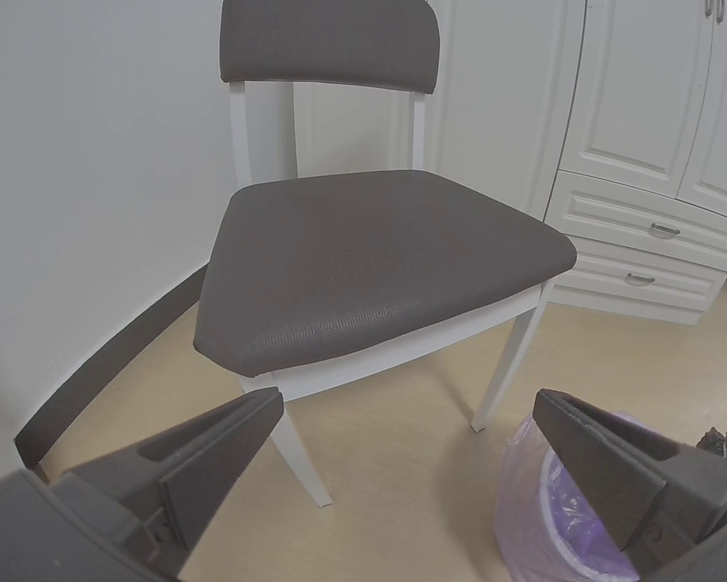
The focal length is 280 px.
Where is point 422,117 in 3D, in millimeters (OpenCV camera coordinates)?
(109, -342, 486)

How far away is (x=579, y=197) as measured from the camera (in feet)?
1.98

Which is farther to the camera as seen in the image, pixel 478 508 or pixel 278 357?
pixel 478 508

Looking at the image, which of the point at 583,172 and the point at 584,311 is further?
the point at 584,311

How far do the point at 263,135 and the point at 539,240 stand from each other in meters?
1.04

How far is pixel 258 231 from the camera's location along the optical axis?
0.941 feet

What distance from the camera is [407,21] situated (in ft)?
1.18

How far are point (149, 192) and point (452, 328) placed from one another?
31.68 inches

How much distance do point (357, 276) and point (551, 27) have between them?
0.77 m

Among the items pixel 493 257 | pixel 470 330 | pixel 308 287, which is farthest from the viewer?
pixel 470 330

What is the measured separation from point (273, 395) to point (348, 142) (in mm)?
820

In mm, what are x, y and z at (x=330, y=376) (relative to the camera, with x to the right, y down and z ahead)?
(-28, 71, 232)

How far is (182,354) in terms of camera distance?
703mm

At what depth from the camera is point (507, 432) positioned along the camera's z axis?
0.52 m

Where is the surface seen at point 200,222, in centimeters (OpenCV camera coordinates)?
(-52.3, -20.4, 82.7)

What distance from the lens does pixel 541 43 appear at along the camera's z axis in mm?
427

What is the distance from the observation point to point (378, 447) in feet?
1.71

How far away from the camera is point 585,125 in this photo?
497 millimetres

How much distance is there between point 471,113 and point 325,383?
2.341ft

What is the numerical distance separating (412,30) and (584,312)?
97.1cm

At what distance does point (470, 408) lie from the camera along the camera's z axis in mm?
576

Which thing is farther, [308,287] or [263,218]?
[263,218]

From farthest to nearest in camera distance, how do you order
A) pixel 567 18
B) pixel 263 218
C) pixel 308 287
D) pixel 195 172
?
1. pixel 195 172
2. pixel 567 18
3. pixel 263 218
4. pixel 308 287
